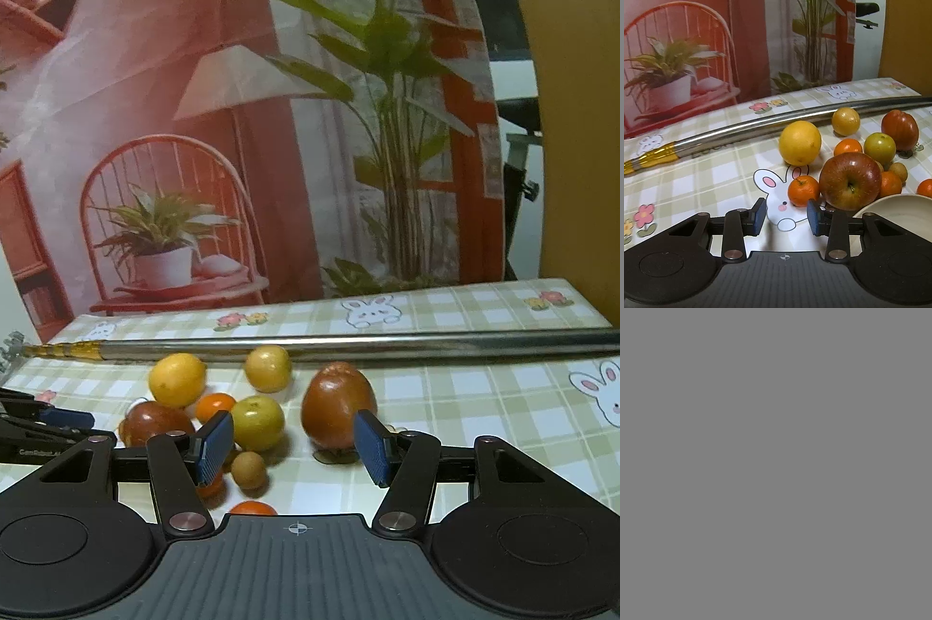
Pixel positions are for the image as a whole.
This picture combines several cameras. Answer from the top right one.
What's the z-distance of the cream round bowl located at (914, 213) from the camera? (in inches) ~5.7 in.
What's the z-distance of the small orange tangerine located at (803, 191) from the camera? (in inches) ~6.8 in.
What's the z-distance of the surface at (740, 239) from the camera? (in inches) ~2.7 in.
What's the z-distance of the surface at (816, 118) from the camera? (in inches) ~11.0 in.
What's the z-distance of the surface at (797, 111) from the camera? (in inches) ~11.0 in.
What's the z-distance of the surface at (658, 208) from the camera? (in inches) ~7.4 in.
